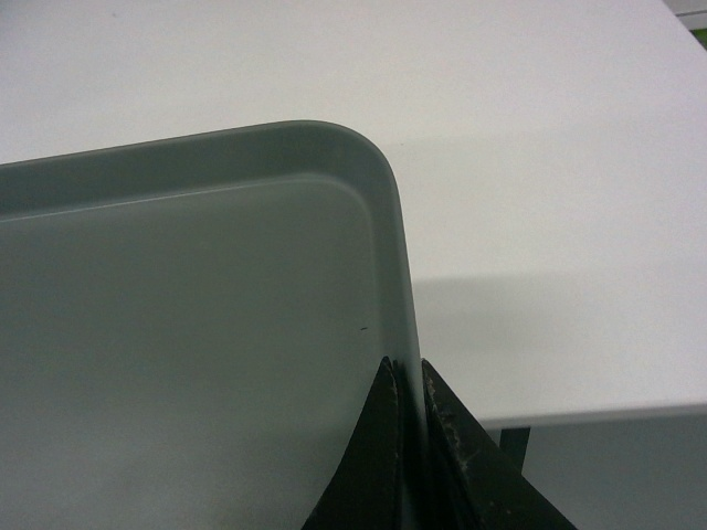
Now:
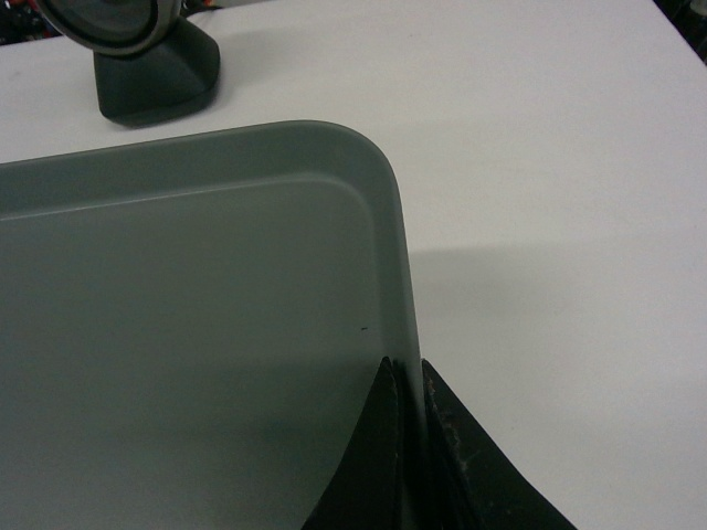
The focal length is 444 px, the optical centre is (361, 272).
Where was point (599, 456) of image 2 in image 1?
[498, 67]
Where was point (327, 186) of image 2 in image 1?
moved
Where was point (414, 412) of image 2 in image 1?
on the gripper
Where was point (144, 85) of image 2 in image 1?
out of view
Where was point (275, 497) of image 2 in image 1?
moved
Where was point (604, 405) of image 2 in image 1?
[504, 52]
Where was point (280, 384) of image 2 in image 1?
moved
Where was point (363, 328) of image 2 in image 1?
moved
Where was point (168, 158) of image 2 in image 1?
moved
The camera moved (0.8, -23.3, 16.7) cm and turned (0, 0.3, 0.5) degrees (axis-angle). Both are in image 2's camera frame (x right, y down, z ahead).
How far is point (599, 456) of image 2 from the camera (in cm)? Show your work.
Match in image 1: (498, 67)
Lens distortion: small
Without the rotation = (498, 67) rotated by (0, -0.3, -0.5) degrees = (494, 66)
Parallax in y = 66 - 456 = -390 px
Pixels from centre = 66 - 272 = -206 px
Depth = (focal length × move down - pixels from centre × move ahead) / parallax = (444 × (-23.3) - (-206) × 16.7) / (-390) = (-10345.2 - (-3440.2)) / (-390) = -6905 / (-390) = 17.7 cm
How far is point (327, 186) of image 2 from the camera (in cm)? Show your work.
Match in image 1: it moved, so can't triangulate
Estimated depth ≈ 14.4 cm
